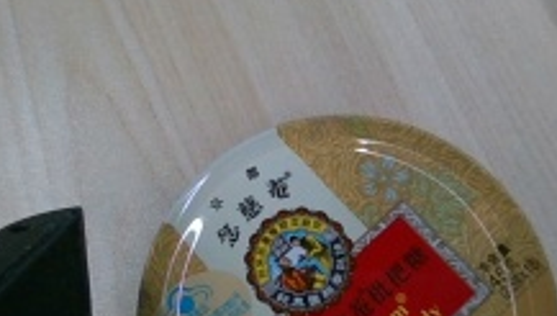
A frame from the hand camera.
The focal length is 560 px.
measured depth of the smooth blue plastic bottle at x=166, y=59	smooth blue plastic bottle not found
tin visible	yes
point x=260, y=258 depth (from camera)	9.5 cm
